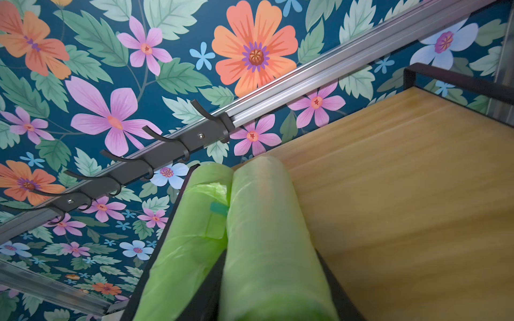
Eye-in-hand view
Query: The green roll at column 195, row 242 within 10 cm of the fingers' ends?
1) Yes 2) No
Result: 1
